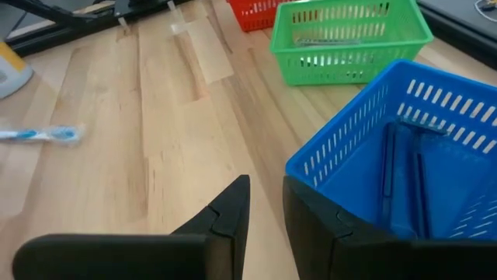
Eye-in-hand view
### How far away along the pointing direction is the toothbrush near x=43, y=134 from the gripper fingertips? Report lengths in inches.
8.5 in.

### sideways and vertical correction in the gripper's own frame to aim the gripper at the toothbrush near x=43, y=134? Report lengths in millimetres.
280 mm left; 51 mm down.

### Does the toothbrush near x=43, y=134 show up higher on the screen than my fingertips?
Yes.

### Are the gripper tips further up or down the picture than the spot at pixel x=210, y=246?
Up.

